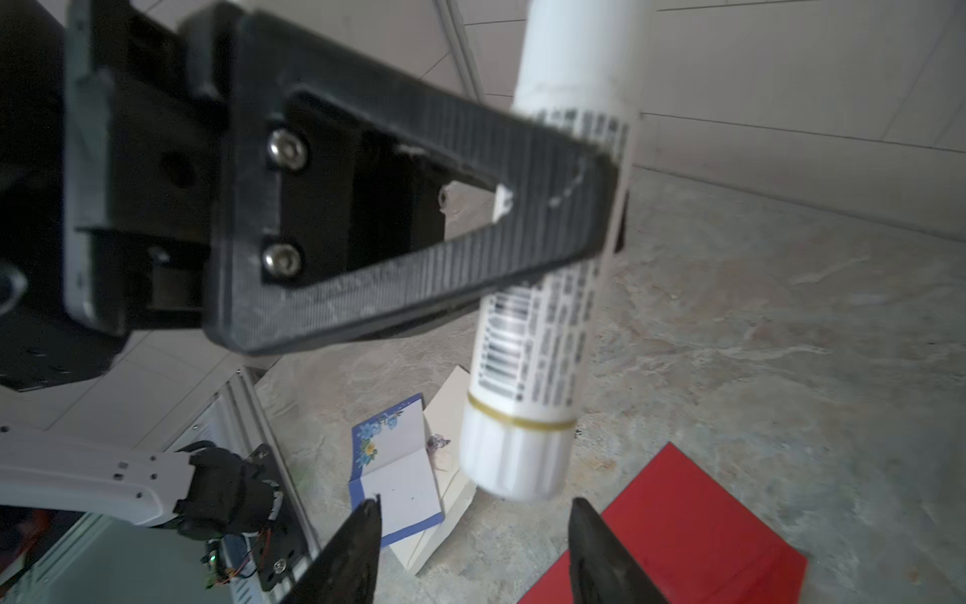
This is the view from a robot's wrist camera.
* **Aim at the white glue stick image vertical direction:** up
* **the white glue stick camera range (inches):** 2.3
